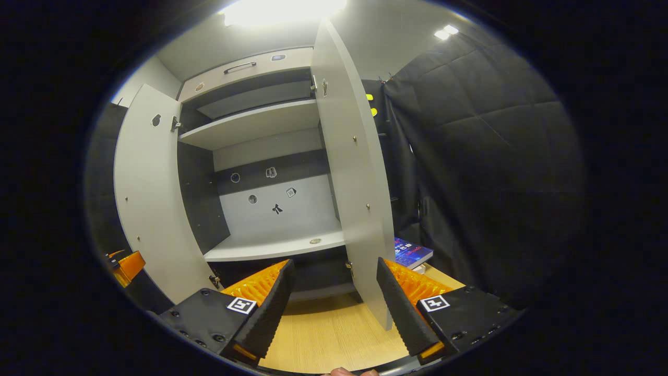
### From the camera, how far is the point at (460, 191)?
70.7 centimeters

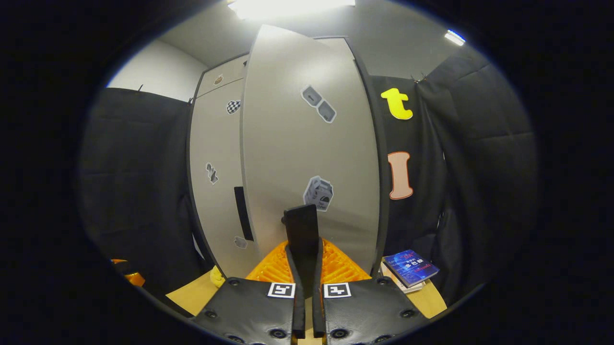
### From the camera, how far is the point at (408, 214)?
81.7 centimeters

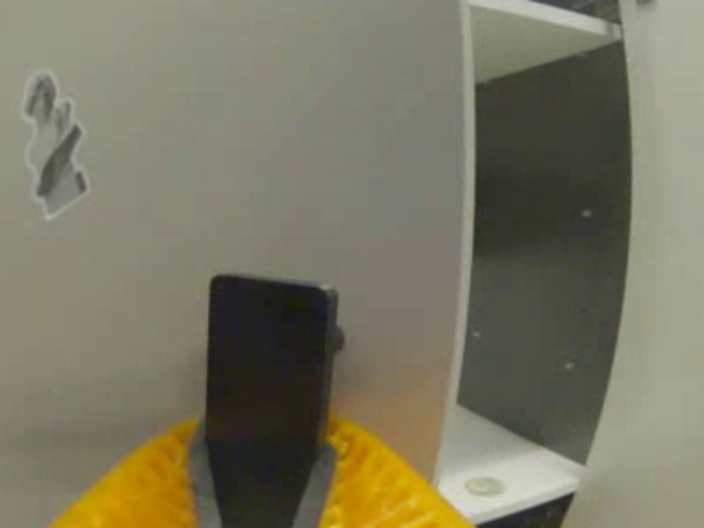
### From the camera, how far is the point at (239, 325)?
13.6 centimeters

